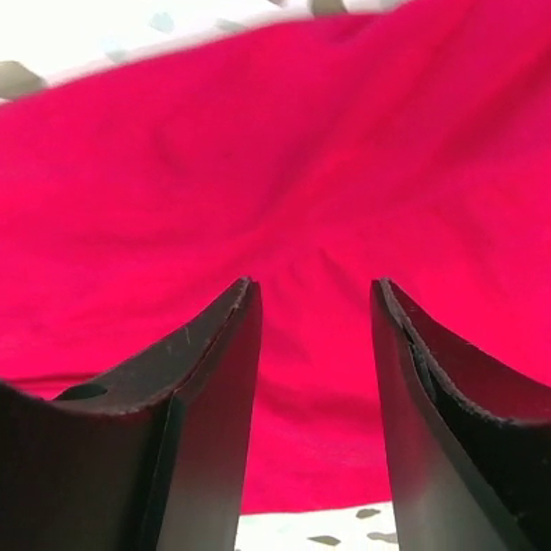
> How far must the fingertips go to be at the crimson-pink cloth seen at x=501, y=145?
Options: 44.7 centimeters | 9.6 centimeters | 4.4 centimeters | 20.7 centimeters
9.6 centimeters
